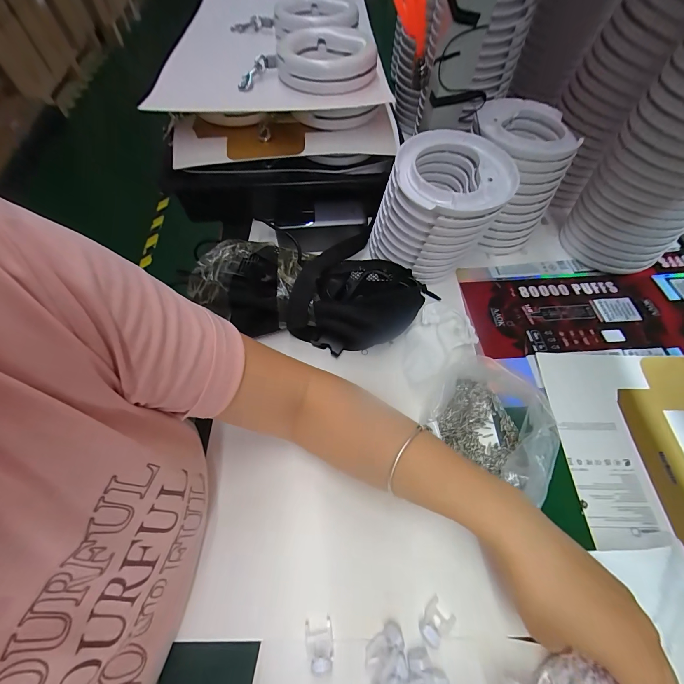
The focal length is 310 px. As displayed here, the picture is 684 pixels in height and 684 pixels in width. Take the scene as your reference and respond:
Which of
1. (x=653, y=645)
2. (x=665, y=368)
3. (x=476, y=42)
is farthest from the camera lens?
(x=665, y=368)

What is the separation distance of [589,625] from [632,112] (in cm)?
51.4

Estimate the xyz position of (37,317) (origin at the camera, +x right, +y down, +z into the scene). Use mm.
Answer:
(-146, -12, 149)

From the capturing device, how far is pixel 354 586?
27.0cm

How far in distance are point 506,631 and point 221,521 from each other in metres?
0.259

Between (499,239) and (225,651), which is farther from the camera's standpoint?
(499,239)

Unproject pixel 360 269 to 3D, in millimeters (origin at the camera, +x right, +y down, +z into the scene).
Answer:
(22, -86, 366)

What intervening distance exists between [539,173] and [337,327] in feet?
1.020

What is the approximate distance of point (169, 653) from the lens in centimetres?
24.8

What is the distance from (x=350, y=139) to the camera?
0.439 meters

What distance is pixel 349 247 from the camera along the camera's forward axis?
42.4 centimetres

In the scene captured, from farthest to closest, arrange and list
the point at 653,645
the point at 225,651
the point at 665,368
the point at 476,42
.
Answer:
the point at 665,368, the point at 476,42, the point at 225,651, the point at 653,645

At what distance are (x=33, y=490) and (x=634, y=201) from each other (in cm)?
61.6

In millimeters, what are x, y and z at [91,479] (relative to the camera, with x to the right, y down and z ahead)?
(-143, 78, 178)

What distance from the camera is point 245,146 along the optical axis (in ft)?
1.449

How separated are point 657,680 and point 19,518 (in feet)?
1.170

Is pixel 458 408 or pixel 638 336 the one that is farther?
pixel 638 336

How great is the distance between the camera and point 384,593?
0.879ft

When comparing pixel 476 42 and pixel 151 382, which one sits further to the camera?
pixel 476 42

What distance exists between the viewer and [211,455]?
318 millimetres

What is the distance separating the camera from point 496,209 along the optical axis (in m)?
0.322

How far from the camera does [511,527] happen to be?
0.701ft

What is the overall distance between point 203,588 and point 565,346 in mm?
474
